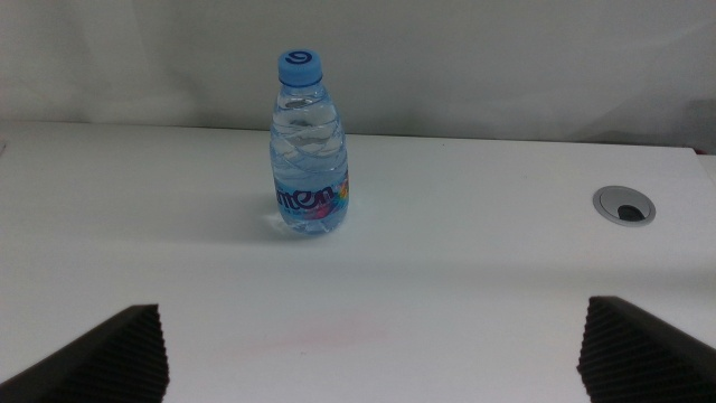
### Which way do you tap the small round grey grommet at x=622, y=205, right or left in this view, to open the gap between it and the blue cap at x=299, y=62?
right

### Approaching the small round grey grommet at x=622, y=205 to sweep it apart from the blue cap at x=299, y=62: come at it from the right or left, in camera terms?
left

